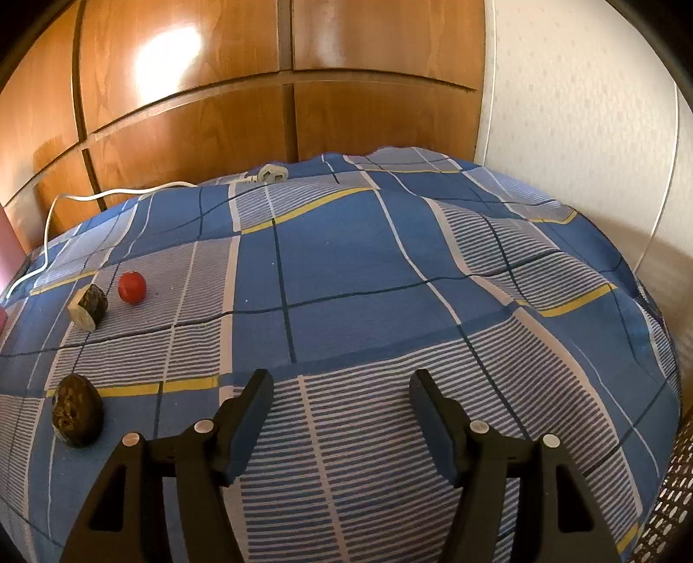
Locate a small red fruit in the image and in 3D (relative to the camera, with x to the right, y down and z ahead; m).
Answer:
(131, 286), at (-0.155, -0.011, 0.153)

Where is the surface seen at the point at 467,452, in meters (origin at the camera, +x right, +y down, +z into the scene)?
(0.037, 0.044, 0.063)

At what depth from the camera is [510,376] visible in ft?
0.373

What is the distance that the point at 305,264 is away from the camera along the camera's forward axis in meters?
0.188

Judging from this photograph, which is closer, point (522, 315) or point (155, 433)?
point (155, 433)

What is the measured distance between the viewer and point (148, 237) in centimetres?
23.4

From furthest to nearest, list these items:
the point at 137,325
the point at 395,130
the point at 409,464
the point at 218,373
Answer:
the point at 395,130 > the point at 137,325 > the point at 218,373 > the point at 409,464

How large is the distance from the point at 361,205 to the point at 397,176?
16.3 centimetres

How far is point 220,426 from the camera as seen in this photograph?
0.068 metres

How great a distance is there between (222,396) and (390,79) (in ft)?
1.627

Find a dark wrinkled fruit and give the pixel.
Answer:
[77, 411]

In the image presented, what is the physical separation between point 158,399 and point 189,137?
404mm

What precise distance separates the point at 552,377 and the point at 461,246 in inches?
4.81

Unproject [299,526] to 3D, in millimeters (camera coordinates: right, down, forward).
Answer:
(-15, 82, 71)

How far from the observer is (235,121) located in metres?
0.325

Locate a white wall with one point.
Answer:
[585, 130]

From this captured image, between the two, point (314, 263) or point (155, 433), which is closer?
point (155, 433)

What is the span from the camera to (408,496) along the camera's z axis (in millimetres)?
80

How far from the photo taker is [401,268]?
184 millimetres

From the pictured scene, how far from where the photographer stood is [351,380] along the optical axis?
121 mm
